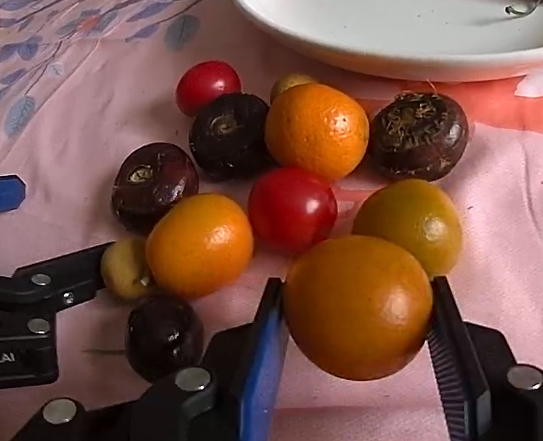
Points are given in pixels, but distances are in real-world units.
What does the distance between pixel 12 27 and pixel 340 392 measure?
47.8cm

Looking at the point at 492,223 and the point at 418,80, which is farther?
the point at 418,80

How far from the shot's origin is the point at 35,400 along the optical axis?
0.524 ft

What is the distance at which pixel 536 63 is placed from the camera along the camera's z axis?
0.521 feet

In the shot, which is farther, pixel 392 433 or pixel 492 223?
pixel 492 223

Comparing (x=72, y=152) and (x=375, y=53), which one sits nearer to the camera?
(x=375, y=53)

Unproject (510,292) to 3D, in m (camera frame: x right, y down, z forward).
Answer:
(0.080, 0.026, 0.142)

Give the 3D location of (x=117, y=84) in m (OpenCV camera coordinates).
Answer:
(-0.100, -0.082, 0.275)

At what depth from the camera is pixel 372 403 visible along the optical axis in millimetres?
135

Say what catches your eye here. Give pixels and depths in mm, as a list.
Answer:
- dark plum [162, 334]: 144 mm
- orange [359, 307]: 99 mm
- white plate [442, 62]: 165 mm

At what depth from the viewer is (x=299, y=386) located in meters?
0.145

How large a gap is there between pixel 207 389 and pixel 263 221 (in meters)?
0.088

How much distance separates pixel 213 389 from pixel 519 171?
0.485 ft

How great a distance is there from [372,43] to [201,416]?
20.5 centimetres

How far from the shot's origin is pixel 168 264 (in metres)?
0.154

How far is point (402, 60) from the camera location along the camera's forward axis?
6.74 inches

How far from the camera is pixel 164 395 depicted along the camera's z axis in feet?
0.256

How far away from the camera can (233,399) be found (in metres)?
0.079
